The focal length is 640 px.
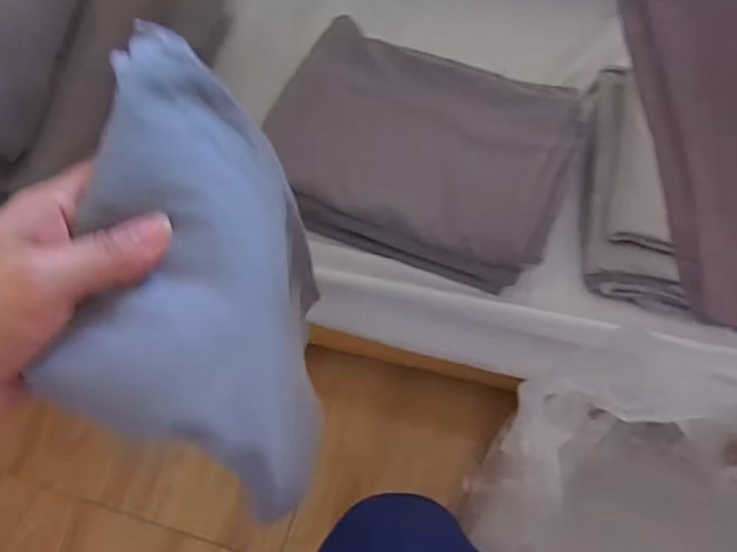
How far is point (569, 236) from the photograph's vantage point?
59.0 cm

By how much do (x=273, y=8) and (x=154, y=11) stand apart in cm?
18.9

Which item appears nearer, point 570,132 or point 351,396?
point 570,132

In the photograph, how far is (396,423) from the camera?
2.459 feet

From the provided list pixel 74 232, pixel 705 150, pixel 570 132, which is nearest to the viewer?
pixel 74 232

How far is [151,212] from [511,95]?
423 mm

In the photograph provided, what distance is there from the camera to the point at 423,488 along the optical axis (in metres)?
0.73

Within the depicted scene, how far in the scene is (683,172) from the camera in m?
0.40

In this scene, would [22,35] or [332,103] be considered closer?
[22,35]

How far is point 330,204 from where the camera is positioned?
57.4cm

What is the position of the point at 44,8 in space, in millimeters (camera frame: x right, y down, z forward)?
(-229, -189, 450)

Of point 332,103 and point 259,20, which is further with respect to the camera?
point 259,20

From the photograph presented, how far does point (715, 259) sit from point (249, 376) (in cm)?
28.3

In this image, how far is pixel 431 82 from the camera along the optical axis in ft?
1.96

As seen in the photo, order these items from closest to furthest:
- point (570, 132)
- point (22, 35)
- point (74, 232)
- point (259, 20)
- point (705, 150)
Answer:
point (74, 232) → point (705, 150) → point (22, 35) → point (570, 132) → point (259, 20)

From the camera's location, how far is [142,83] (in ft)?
0.89

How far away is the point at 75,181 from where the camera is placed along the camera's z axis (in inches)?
10.41

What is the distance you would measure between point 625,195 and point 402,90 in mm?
220

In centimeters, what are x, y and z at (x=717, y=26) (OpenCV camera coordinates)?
(19.2, -13.7, 35.3)

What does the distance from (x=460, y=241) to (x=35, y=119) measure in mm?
341

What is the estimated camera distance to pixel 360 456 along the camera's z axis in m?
0.73

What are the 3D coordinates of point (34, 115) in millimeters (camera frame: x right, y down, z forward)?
(-243, -117, 462)

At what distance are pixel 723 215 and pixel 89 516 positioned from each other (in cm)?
69.3
